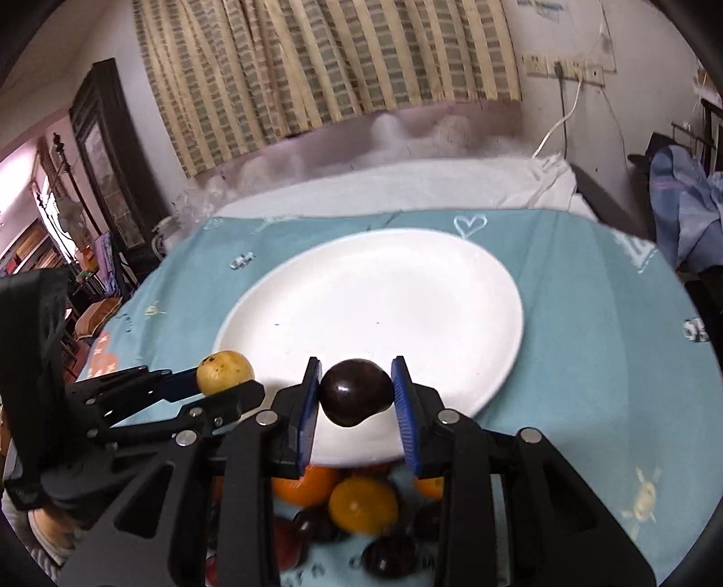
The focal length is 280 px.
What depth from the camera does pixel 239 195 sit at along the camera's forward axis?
1223mm

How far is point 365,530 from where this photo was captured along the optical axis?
108 mm

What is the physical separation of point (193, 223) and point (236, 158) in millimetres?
358

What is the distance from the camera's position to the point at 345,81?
0.695 m

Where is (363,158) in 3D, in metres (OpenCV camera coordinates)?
(0.021, -0.531, 0.990)

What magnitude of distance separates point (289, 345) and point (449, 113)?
94.9 centimetres

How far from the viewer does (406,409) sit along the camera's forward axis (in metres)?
0.083

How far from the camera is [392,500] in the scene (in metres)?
0.121

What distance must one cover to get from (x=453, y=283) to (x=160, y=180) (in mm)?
1748

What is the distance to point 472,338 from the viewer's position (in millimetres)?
189

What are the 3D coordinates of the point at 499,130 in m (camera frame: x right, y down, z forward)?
(0.503, -0.585, 0.767)

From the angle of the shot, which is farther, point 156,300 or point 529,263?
point 156,300

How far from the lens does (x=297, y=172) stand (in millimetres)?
1089

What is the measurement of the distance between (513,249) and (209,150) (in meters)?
1.236

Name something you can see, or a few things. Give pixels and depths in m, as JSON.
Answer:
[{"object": "striped curtain", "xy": [316, 68], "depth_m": 0.659}, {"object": "dark plum", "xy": [356, 391], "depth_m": 0.108}, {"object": "yellow-orange fruit", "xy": [364, 504], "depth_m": 0.119}]

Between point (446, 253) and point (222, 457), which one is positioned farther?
point (446, 253)

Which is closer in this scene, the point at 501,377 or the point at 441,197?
the point at 501,377

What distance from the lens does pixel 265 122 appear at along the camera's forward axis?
2.708 feet
